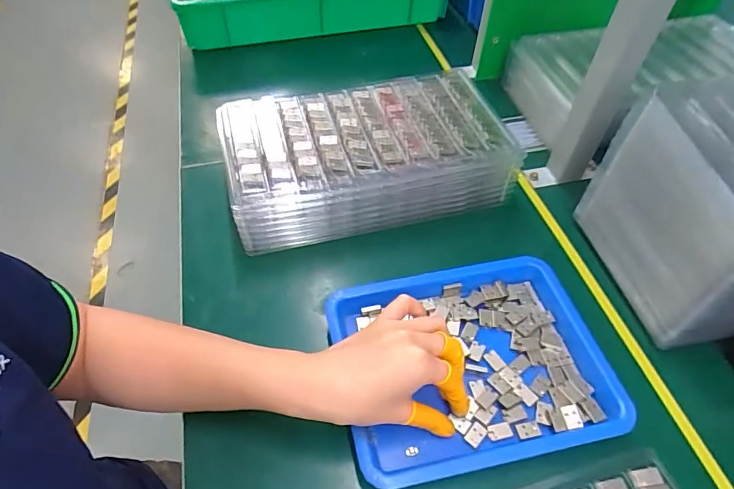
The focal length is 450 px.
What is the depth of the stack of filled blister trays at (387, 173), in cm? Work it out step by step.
Endpoints: (227, 192), (515, 140)
Actual size ≈ 32.9 cm
Size in pixels = √((515 - 227)² + (192 - 140)²) = 293 px
Distance = focal length · actual size / size in pixels = 450 · 32.9 / 293 = 50.5 cm
